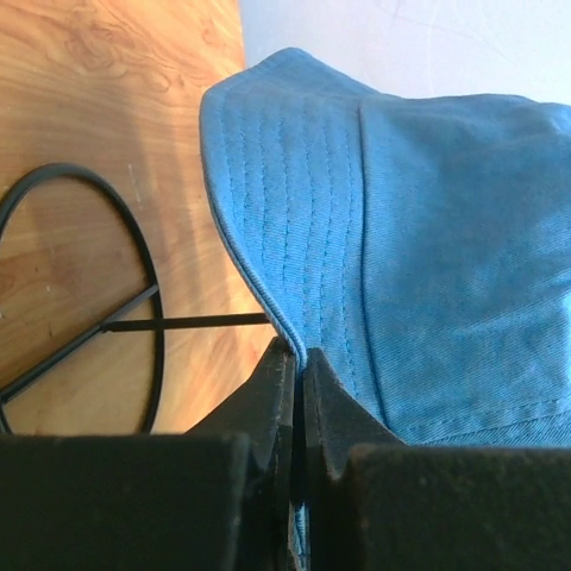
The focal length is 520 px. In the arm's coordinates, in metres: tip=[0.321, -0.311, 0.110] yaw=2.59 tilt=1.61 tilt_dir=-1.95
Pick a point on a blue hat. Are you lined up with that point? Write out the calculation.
Blue hat: at (451, 231)
Spot straight below the gripper: (299, 354)
Gap right in the image ≈ -0.012 m, after correcting for the viewing angle (in raw pixels, the point is right of the landing spot)
Gap up in the image ≈ 0.034 m
Image right, in the arm's axes = (cos(yaw), sin(yaw)) = (cos(2.59), sin(2.59)) = (-0.852, 0.524)
Image up, in the arm's axes = (-sin(yaw), cos(yaw)) = (-0.524, -0.852)
Move = gap right × image right + gap up × image up = -0.012 × (-0.852, 0.524) + 0.034 × (-0.524, -0.852) = (-0.008, -0.035) m
New position = tip + move = (0.321, -0.311) + (-0.008, -0.035) = (0.313, -0.346) m
Distance to move = √((-0.008)² + (-0.035)²) = 0.036 m
Lined up (within 0.02 m)? 0.036 ≥ 0.02, so no
